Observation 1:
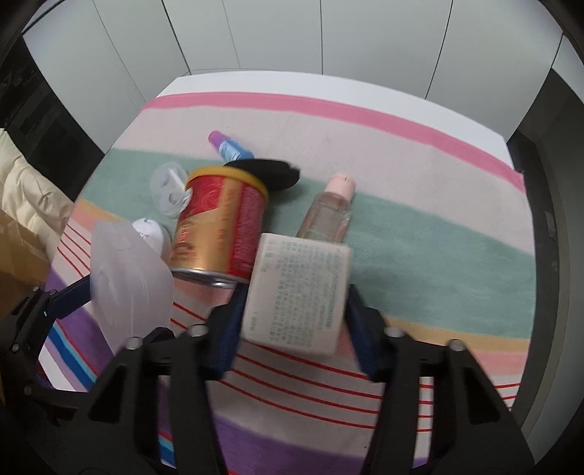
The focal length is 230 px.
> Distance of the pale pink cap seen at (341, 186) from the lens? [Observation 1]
14.7 cm
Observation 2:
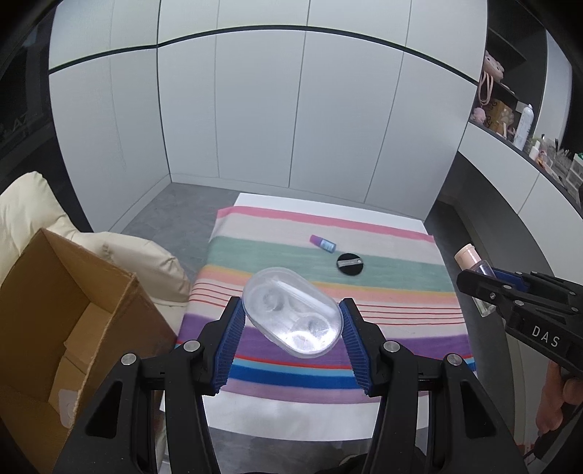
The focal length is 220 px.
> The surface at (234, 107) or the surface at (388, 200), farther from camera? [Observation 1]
the surface at (234, 107)
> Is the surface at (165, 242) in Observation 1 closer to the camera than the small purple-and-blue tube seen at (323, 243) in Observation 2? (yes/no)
yes
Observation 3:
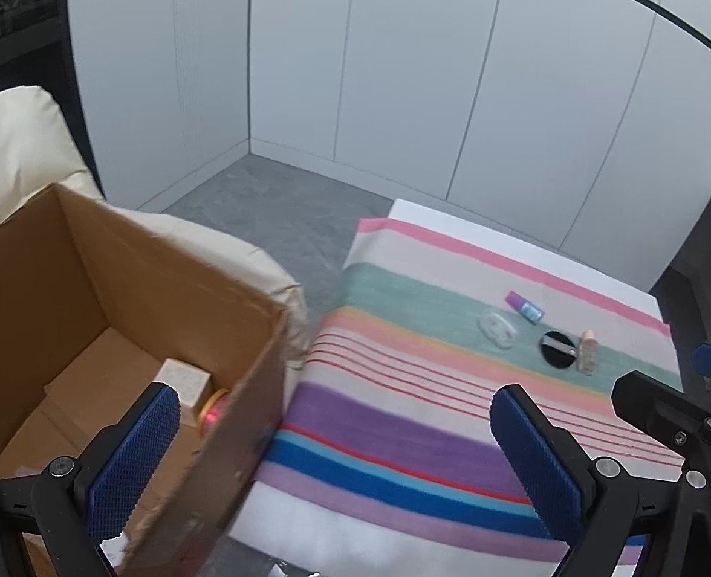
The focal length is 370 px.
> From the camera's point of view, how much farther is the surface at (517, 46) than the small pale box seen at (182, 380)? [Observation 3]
52.4 cm
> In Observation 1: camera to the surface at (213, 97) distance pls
24.4 cm
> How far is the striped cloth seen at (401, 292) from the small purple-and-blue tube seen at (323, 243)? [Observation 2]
19.4 cm
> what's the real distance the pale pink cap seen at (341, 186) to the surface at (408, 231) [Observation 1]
6.2 cm
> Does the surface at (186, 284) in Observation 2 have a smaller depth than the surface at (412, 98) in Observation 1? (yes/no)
no
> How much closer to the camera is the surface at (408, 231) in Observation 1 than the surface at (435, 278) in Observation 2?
28.7 cm
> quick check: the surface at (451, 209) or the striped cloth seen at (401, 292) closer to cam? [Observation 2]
the striped cloth seen at (401, 292)
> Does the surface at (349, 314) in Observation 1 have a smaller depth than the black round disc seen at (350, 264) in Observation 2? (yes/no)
yes
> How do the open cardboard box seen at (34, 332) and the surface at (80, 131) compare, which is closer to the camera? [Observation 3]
the open cardboard box seen at (34, 332)
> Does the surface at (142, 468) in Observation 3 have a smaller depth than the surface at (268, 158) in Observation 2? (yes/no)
yes
